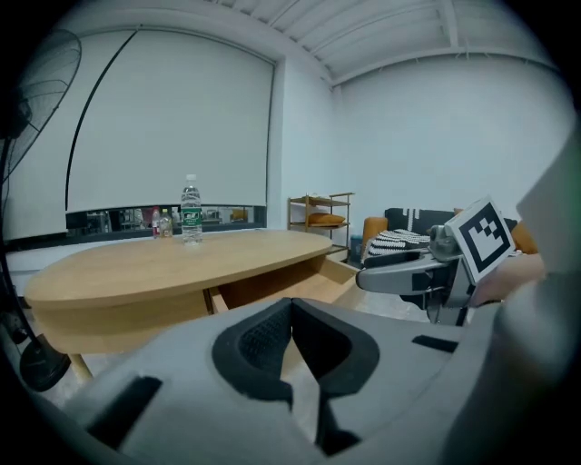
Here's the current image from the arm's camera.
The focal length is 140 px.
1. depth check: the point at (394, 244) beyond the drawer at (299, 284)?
yes
